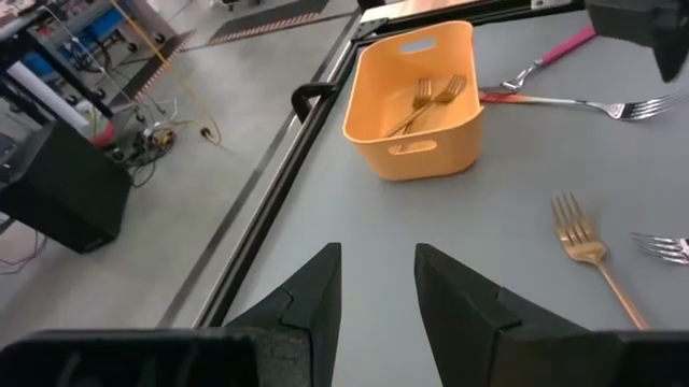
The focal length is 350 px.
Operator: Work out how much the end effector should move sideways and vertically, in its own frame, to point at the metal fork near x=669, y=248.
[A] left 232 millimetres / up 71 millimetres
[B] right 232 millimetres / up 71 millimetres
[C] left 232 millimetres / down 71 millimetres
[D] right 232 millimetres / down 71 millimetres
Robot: D
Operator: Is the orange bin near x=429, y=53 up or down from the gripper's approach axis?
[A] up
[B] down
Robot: A
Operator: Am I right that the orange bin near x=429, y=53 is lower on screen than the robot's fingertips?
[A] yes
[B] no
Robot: B
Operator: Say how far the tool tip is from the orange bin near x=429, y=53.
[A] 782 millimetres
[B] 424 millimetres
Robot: B
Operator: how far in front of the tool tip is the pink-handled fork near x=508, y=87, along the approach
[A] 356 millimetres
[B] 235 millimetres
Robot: A
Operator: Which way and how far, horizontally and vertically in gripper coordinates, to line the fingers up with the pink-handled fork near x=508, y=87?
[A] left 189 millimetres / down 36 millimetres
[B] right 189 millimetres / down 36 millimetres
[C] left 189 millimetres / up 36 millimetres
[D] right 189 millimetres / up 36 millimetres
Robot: D
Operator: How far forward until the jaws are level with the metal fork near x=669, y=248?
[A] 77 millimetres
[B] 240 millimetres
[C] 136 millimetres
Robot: C
